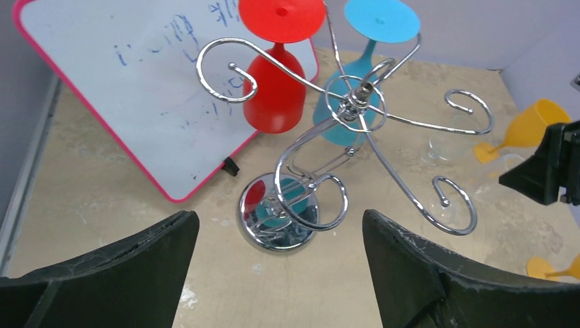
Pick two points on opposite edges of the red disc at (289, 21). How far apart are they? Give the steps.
Physical size: about 6.6 cm
Edge pixels: (243, 21), (323, 21)
Apparent size = 323 - 243 = 80 px
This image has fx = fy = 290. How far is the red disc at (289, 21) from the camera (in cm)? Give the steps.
Depth = focal length * physical size / apparent size = 290 * 6.6 / 80 = 23.9 cm
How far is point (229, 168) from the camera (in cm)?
50.6
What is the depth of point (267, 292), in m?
0.46
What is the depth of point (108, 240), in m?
0.44
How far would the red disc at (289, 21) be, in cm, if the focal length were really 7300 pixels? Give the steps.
Depth = focal length * physical size / apparent size = 7300 * 6.6 / 80 = 602.2 cm
